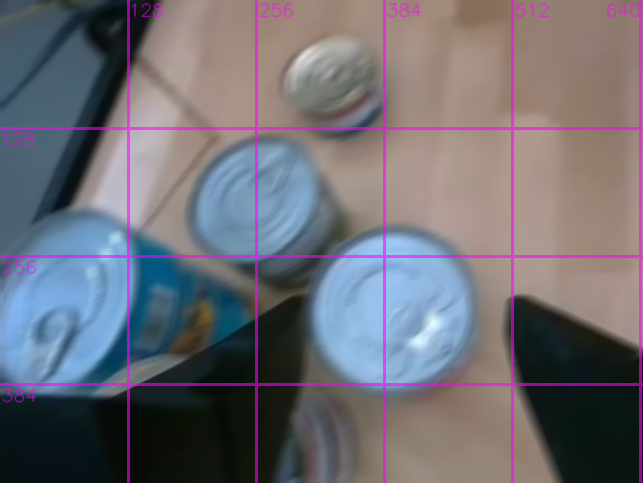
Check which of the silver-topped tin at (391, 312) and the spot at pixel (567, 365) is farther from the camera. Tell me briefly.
The silver-topped tin at (391, 312), by depth.
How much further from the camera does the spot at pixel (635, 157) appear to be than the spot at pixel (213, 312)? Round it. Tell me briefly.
That's about 5 centimetres.
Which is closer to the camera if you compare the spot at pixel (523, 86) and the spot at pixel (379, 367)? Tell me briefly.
The spot at pixel (379, 367), I think.
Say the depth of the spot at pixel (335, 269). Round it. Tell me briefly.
Roughly 20 centimetres from the viewpoint.
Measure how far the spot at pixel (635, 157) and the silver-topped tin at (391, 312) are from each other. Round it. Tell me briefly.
Best guess: 24 centimetres.
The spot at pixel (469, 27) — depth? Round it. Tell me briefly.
Around 39 centimetres.
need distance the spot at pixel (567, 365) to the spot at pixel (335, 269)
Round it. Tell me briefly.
About 13 centimetres, straight-line.
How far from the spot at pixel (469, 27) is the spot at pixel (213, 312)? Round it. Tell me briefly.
I get 34 centimetres.
